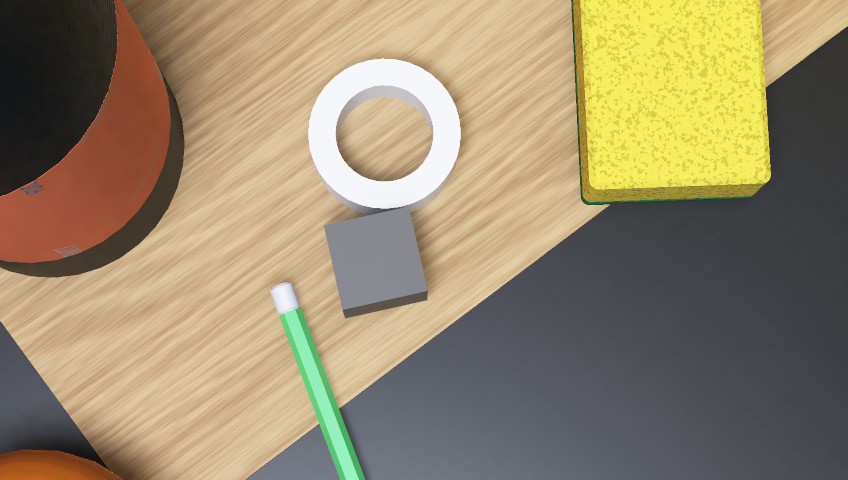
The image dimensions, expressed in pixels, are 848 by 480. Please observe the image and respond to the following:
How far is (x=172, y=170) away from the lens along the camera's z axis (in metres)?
0.658

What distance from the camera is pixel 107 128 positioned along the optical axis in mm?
540

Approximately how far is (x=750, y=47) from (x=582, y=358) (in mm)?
116

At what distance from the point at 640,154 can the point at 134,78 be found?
0.564 ft

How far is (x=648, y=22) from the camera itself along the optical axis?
649 mm

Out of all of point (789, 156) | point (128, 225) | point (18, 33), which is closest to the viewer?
point (18, 33)

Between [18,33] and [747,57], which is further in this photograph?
[747,57]

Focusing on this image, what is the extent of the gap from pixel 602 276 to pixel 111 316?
0.164 metres

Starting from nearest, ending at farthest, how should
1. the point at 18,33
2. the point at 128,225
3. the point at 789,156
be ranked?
1. the point at 18,33
2. the point at 128,225
3. the point at 789,156

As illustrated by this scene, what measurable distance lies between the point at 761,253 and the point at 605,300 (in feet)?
0.180

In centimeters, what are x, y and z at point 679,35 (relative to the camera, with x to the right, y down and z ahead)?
(8.2, -6.5, 64.9)

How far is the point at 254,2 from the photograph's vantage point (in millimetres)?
686

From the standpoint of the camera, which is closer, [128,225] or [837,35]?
[128,225]

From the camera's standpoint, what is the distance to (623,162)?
64.3cm

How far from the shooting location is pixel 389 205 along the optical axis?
0.657 meters

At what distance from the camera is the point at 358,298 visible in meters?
0.644

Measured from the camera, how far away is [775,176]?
2.236 feet

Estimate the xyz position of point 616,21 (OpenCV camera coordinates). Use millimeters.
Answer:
(62, -70, 649)

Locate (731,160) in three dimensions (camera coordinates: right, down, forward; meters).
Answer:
(0.098, -0.025, 0.643)

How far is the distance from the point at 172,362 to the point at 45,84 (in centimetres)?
21.8

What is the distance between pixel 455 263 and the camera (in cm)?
67.4

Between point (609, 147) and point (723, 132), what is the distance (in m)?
0.037
